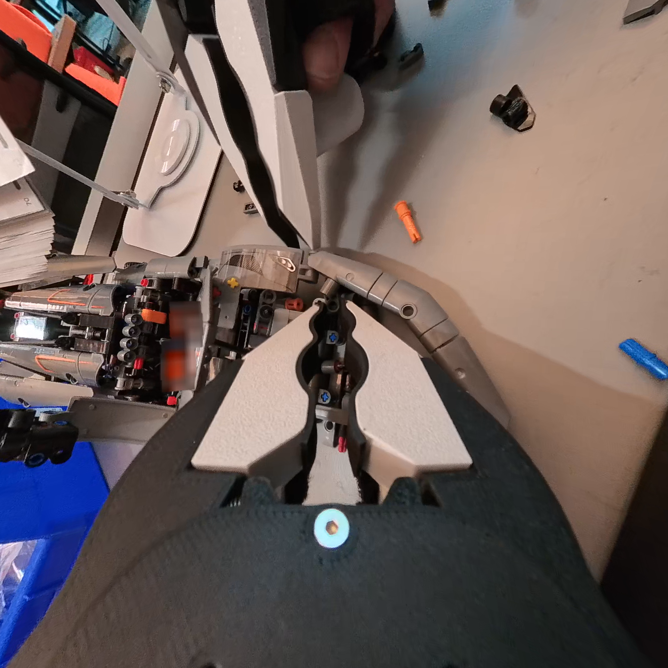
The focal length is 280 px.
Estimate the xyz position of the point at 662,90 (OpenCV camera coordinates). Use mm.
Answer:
(128, -95, 109)

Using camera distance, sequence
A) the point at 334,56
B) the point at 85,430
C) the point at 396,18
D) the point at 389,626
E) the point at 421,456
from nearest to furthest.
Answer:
1. the point at 389,626
2. the point at 421,456
3. the point at 334,56
4. the point at 85,430
5. the point at 396,18

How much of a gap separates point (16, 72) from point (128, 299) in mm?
1200

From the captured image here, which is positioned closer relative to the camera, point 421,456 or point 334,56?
point 421,456

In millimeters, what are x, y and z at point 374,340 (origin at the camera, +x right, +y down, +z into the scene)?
(15, 2, 104)

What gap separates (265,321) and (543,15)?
204 mm

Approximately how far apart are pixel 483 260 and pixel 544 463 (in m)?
0.090

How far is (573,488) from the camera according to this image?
105 millimetres

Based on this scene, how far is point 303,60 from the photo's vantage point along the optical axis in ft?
0.358

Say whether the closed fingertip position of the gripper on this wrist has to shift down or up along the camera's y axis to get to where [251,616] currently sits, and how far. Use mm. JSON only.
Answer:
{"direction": "down", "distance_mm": 56}

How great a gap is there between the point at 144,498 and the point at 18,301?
0.761ft

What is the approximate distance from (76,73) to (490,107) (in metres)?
3.522

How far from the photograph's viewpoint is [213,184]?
270 millimetres

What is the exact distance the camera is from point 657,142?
0.108 m

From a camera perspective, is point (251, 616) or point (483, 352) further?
point (483, 352)

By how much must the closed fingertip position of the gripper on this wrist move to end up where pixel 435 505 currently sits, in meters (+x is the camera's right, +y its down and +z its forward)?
(0.021, 0.051, -0.094)

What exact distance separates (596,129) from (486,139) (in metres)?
0.043

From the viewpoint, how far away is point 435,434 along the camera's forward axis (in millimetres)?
70

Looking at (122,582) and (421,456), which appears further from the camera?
(421,456)

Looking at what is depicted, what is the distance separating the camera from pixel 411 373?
0.291ft

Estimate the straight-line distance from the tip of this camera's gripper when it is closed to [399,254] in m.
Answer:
0.048

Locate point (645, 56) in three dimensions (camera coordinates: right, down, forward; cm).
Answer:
(12.7, -11.3, 11.4)

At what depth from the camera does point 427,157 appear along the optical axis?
0.158 meters

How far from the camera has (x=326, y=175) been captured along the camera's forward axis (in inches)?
7.70

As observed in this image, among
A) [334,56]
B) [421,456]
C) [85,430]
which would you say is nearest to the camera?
[421,456]

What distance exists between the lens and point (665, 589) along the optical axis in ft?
0.267

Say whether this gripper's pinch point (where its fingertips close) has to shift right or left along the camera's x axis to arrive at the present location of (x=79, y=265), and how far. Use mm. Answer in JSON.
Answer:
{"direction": "left", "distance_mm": 179}
